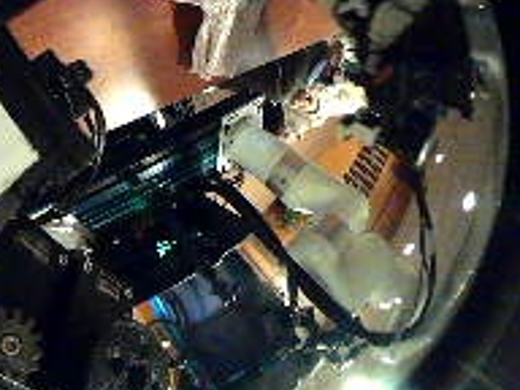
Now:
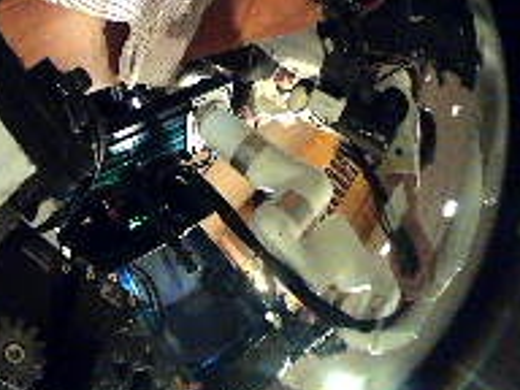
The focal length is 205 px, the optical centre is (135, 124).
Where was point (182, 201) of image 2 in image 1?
[213, 224]
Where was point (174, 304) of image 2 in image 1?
[200, 324]
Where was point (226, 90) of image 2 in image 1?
[258, 104]
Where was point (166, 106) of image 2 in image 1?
[197, 126]
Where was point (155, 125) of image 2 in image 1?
[186, 147]
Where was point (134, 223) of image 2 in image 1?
[163, 247]
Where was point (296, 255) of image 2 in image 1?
[330, 275]
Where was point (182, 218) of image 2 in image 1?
[213, 241]
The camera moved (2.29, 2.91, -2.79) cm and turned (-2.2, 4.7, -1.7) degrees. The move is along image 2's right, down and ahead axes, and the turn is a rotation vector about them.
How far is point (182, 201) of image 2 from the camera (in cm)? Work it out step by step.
Match in image 1: (213, 224)
Lens distortion: too large to triangulate
Depth ~ 46.8 cm
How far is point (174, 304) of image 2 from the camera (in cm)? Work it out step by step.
Match in image 1: (200, 324)
Lens distortion: too large to triangulate
Depth ~ 59.3 cm
